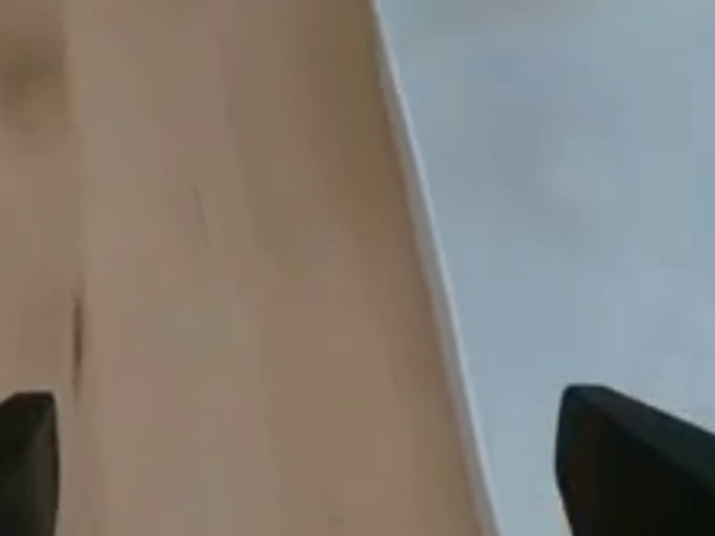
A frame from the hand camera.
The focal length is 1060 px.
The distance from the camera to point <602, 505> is 10 cm.
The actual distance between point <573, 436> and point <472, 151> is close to 20 cm.
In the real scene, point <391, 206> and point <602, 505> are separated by 20 cm, point to point.
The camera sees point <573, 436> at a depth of 11 cm.
